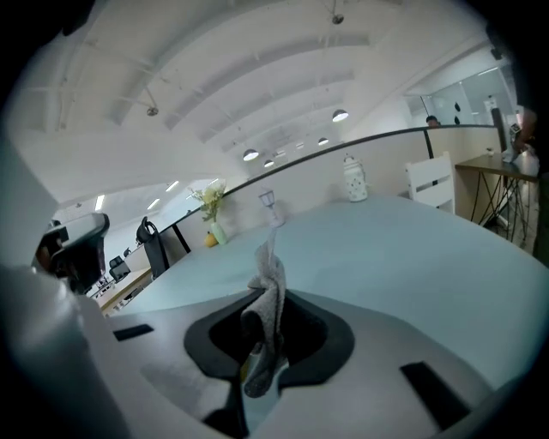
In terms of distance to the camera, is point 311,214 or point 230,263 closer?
point 230,263

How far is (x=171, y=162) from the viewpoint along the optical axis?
236.5 cm

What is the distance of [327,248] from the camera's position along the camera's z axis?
0.934ft

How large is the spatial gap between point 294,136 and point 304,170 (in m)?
5.558

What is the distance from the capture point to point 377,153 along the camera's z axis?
19.17 inches

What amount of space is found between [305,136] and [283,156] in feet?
4.161

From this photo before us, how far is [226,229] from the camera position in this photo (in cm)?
75.1

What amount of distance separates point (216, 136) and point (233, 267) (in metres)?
4.804

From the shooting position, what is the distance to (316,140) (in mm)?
4743

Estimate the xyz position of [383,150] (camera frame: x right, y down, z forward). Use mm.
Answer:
(521, -362, 474)

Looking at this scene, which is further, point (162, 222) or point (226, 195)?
point (162, 222)

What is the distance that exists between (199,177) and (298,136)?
4219 millimetres

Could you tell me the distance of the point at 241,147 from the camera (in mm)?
4769

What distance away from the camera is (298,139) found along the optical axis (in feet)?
15.856

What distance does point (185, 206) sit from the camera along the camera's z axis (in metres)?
4.269

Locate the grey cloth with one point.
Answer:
(270,268)

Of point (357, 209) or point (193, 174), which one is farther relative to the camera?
point (193, 174)

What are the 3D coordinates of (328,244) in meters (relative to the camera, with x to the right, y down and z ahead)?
(0.124, 0.048, 0.295)
